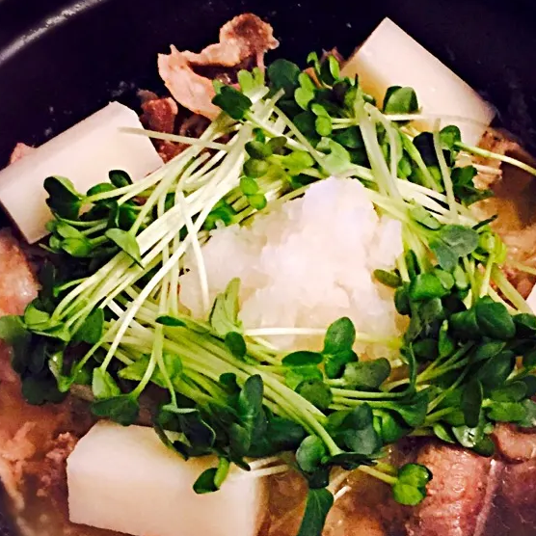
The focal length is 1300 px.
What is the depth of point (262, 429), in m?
0.306
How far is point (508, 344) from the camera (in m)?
0.316
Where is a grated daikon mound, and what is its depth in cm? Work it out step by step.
Pixel: (308, 268)
Edges: (182, 278), (396, 262)
Apparent span = √((396 − 182)² + (278 − 262)²) = 215 px
Physical span ≈ 5.4 cm
Distance = focal length × physical span / apparent span = 1300 × 5.4 / 215 = 32.7 cm
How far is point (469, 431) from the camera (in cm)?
31.7
